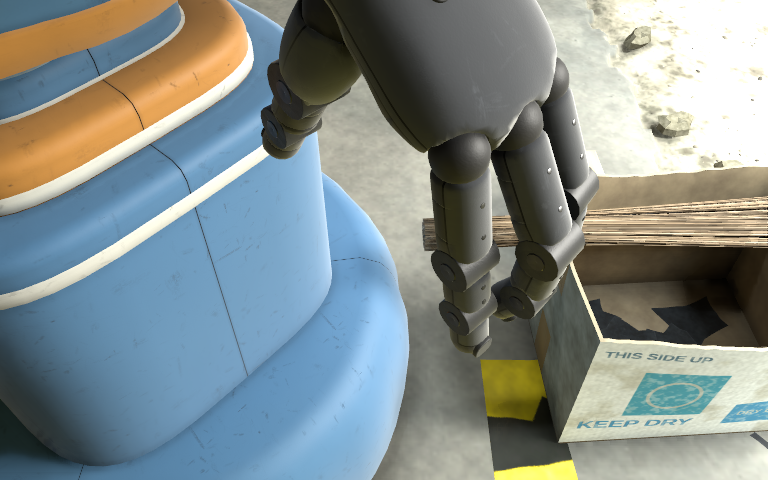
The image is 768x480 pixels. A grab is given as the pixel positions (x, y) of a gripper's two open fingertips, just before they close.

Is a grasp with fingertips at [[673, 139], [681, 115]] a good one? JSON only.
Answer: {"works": true}

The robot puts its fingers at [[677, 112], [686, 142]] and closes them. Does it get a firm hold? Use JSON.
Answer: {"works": true}

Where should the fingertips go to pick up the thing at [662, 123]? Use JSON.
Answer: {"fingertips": [[649, 122], [700, 125]]}

